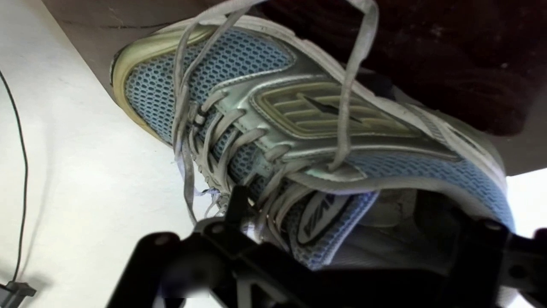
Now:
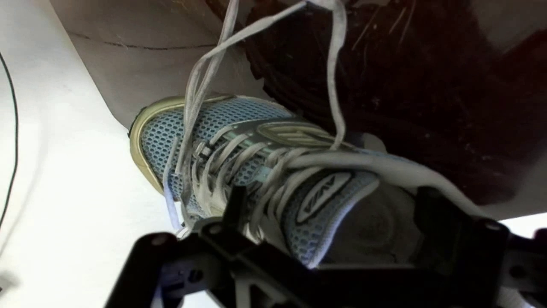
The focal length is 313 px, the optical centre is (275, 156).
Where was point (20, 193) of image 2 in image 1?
[36, 194]
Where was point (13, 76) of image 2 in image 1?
[5, 75]
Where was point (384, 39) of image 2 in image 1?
out of view
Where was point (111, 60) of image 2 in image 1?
[106, 39]
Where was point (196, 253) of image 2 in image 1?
on the gripper
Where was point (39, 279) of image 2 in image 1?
[71, 277]
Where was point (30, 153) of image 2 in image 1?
[39, 153]
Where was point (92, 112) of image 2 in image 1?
[94, 103]
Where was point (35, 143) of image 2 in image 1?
[41, 142]
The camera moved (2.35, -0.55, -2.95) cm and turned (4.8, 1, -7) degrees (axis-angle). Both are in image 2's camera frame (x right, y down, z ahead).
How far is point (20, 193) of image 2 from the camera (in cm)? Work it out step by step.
Same point in image 1: (36, 194)
Lens distortion: small
Corrected for the turn = (36, 194) rotated by (-4.8, -1, 7) degrees = (20, 191)
Disparity in y = 191 − 193 = -2 px, too small to triangulate
Depth ≈ 64.4 cm
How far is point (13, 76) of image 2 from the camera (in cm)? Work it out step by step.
Same point in image 1: (5, 75)
Lens distortion: small
Corrected for the turn = (5, 75) rotated by (-4.8, -1, 7) degrees = (12, 69)
Disparity in y = 69 − 76 = -7 px, too small to triangulate
Depth ≈ 72.0 cm
